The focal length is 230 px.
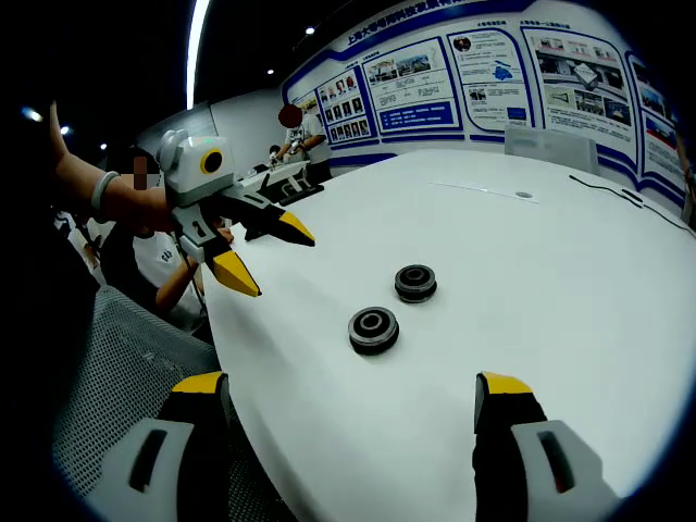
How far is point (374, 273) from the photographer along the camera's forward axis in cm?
28.3

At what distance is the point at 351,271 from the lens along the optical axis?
0.976 ft

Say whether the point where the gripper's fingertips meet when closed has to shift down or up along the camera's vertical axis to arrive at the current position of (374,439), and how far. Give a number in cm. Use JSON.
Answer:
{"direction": "down", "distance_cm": 5.3}

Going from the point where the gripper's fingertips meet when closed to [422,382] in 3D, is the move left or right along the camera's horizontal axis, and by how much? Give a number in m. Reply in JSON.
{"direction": "right", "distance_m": 0.049}

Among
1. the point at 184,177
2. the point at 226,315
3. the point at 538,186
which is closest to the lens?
the point at 184,177

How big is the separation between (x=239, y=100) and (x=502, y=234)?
507.0cm

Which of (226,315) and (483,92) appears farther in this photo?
(483,92)

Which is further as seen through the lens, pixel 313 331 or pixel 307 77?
pixel 307 77

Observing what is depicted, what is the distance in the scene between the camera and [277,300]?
282 millimetres

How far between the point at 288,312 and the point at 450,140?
2.477 metres

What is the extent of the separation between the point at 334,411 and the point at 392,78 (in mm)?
2945

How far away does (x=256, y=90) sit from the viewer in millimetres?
3325

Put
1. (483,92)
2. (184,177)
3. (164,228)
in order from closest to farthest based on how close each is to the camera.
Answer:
(184,177) → (164,228) → (483,92)

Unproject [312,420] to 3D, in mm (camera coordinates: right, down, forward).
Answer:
(-30, 114, 144)

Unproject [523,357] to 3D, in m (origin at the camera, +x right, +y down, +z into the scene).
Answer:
(0.138, 0.071, 0.137)

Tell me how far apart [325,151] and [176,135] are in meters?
2.403

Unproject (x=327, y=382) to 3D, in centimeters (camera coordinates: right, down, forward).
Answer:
(-2.0, 9.3, 17.2)

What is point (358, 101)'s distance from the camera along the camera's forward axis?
8.249 ft

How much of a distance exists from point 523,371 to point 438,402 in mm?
73

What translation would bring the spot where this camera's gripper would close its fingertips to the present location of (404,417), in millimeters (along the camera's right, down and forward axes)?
(32, 41, 7)

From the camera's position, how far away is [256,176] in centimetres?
242.4

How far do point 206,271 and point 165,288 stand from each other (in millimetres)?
257

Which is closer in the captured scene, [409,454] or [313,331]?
[409,454]

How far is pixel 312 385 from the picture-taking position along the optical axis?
17.1 centimetres

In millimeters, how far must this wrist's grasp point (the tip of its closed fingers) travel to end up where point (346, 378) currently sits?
54

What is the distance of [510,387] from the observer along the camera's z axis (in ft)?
0.231

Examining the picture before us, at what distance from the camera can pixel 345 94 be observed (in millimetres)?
2576
